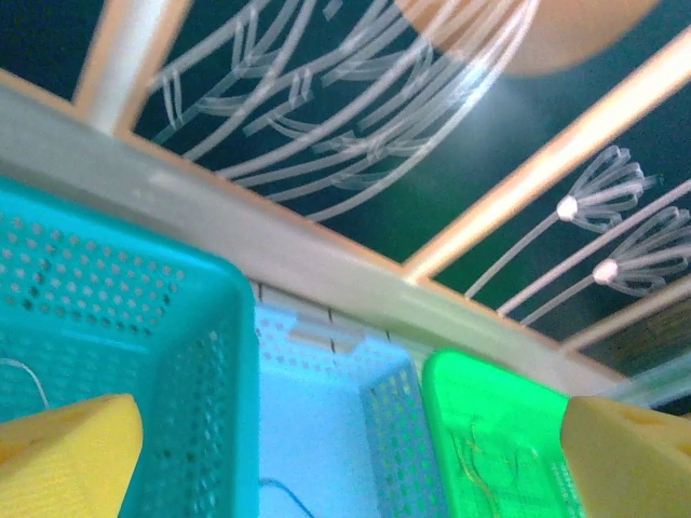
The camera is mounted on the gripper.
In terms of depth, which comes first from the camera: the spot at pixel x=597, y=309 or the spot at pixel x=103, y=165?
I'd say the spot at pixel x=103, y=165.
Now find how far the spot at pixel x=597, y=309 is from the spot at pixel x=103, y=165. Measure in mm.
About 638 millimeters.
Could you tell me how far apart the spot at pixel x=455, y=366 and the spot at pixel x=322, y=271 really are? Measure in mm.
About 186 millimeters apart.
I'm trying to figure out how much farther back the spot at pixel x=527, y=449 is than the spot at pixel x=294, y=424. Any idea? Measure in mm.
Just about 219 millimeters.
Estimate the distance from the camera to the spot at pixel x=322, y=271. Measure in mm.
Estimated at 489 millimeters.
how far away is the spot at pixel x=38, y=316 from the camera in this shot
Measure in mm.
It's 311 millimeters away.
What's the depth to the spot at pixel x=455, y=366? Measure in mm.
Its depth is about 484 millimeters.
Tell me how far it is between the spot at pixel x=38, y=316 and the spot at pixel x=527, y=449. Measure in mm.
Estimated: 636 millimeters.
